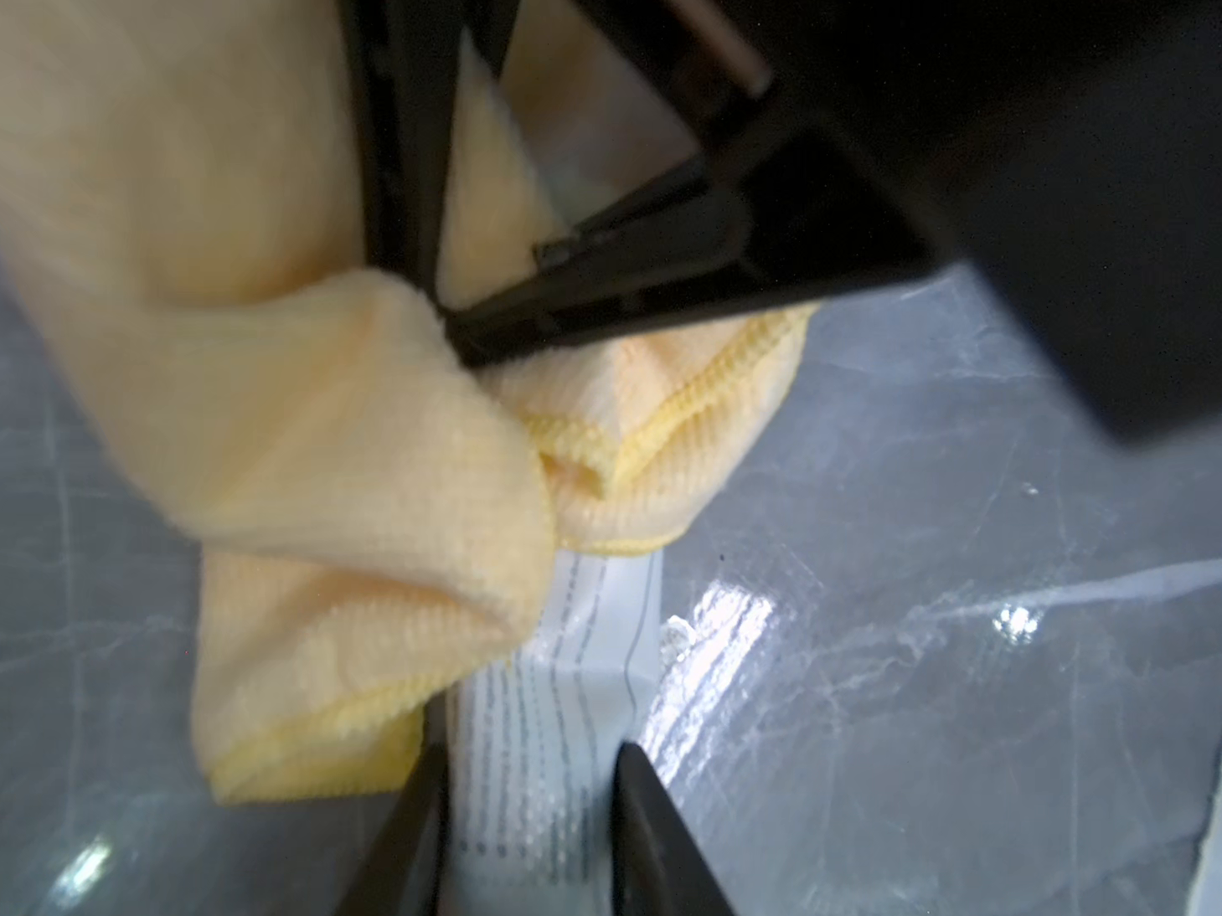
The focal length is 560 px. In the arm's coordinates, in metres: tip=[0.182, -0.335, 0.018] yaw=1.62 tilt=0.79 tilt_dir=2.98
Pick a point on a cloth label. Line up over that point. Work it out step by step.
Cloth label: at (565, 625)
Spot straight below the gripper: (535, 774)
Gap right in the picture ≈ 0.001 m
Gap up in the picture ≈ 0.022 m
Picture right, in the arm's axes = (cos(yaw), sin(yaw)) = (cos(1.62), sin(1.62)) = (-0.049, 0.999)
Picture up, in the arm's axes = (-sin(yaw), cos(yaw)) = (-0.999, -0.049)
Move = gap right * picture right + gap up * picture up = 0.001 * (-0.049, 0.999) + 0.022 * (-0.999, -0.049) = (-0.022, 0.000) m
New position = tip + move = (0.182, -0.335) + (-0.022, 0.000) = (0.160, -0.335) m
Length of the move = sqrt((-0.022)^2 + 0.000^2) = 0.022 m
Already lined up (within 0.02 m)? 0.022 >= 0.02, so no
